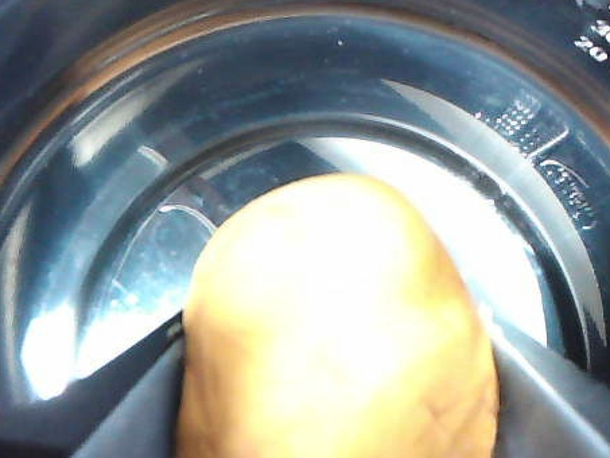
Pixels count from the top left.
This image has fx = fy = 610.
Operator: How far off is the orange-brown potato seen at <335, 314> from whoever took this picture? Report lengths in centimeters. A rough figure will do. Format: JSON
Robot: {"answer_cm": 10}
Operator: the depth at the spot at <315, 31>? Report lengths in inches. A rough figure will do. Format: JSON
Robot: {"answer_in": 6}
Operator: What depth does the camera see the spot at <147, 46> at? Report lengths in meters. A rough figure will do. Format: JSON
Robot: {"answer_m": 0.14}
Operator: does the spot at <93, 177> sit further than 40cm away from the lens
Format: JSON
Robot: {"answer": false}
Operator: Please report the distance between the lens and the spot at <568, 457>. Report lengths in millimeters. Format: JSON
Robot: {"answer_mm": 97}
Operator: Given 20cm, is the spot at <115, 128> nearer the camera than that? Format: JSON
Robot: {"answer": true}
